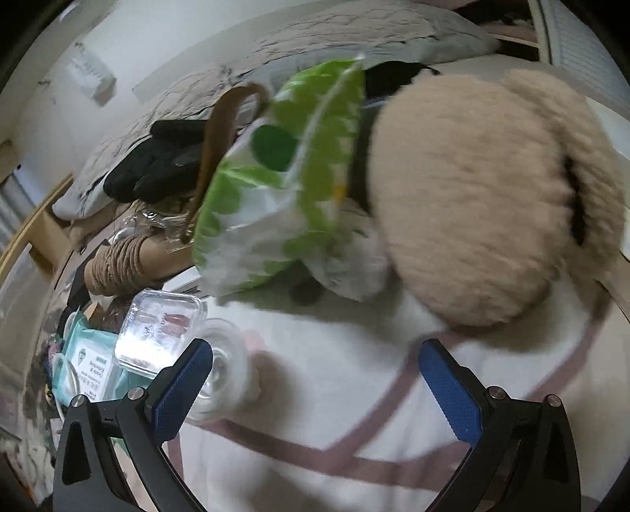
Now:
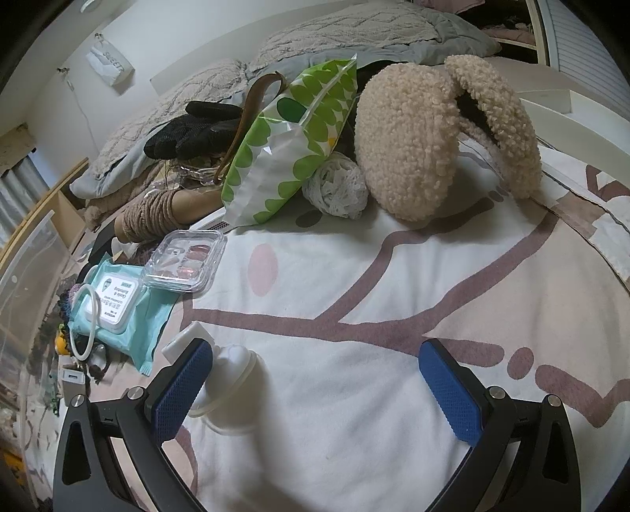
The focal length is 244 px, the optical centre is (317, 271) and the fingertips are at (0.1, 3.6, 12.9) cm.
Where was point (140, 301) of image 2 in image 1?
[118, 384]
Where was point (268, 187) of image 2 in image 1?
[250, 264]
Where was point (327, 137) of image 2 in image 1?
[331, 187]
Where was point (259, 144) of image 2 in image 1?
[226, 212]
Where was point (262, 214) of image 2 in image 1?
[247, 283]
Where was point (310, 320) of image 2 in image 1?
[316, 451]
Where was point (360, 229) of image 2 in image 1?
[378, 315]
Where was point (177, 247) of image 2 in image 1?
[149, 314]
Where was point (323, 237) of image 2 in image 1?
[328, 328]
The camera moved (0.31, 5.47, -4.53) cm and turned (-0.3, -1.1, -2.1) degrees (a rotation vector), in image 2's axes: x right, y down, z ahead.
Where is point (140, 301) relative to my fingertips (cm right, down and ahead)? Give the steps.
Same point in image 1: (118, 384)
Lens distortion: too large to triangulate
Estimated depth ≈ 17.6 cm
Right of the camera ≈ -15.9 cm
Down from the camera ≈ 2.7 cm
Offset = (right, down, depth) − fingertips = (-15.9, 2.7, 17.6) − (0.1, 3.6, 12.9) = (-16.0, -0.9, 4.7) cm
Between the fingers? no
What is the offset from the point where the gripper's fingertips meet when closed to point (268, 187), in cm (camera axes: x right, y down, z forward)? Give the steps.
Same point in image 1: (250, 264)
Lens distortion: small
Corrected for the turn = (250, 264) rotated by (0.3, 1.1, 2.1) degrees = (255, 260)
Disparity in y = 260 − 187 = 73 px
Pixels from centre = 260 − 271 = -11 px
Depth = (focal length × move down − pixels from centre × move ahead) ÷ disparity = (244 × 5.47 − (-11) × (-4.53)) ÷ 73 = (1334.68 − 49.83) ÷ 73 = 1284.85 ÷ 73 = 17.6 cm
Right of the camera ≈ -3.7 cm
Down from the camera ≈ -6.3 cm
Offset = (right, down, depth) − fingertips = (-3.7, -6.3, 17.6) − (0.1, 3.6, 12.9) = (-3.8, -9.9, 4.7) cm
Between the fingers? no
